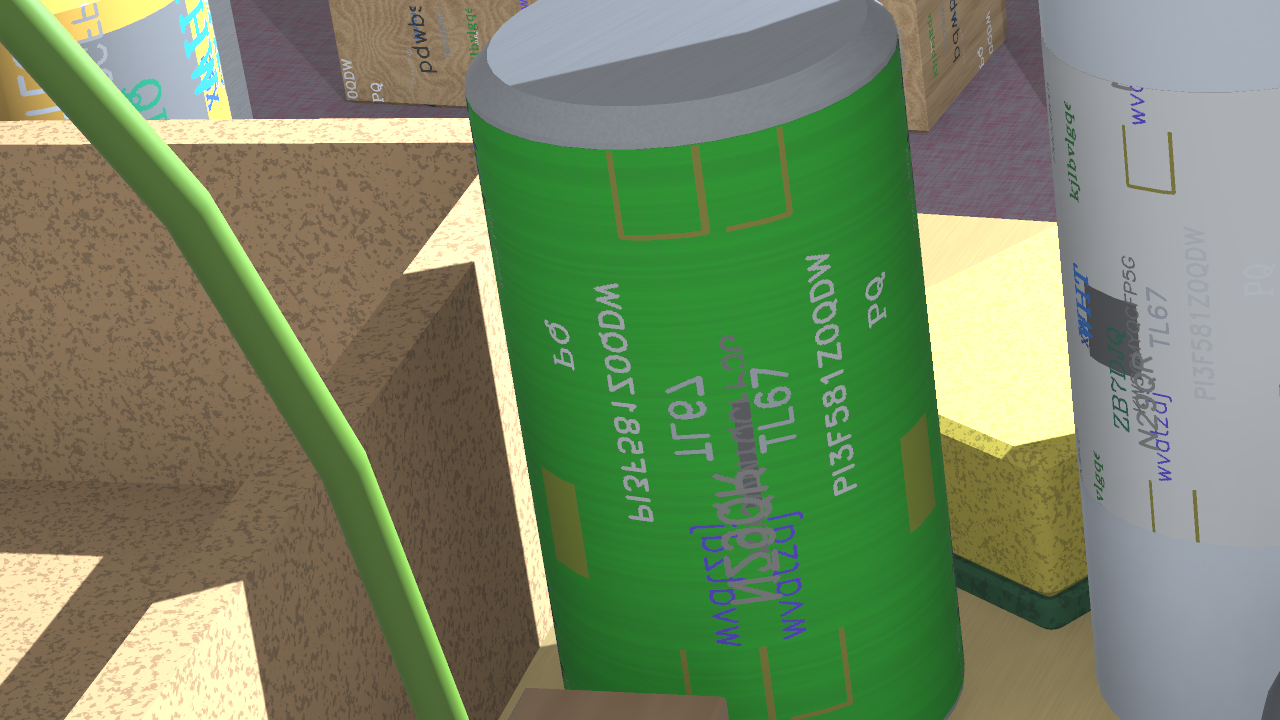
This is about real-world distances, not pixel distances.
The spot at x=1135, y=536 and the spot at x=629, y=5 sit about eleven centimetres from each other.
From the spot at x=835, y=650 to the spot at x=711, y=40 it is ten centimetres.
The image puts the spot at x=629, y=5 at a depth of fifty-four centimetres.
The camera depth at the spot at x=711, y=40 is fifty-two centimetres.
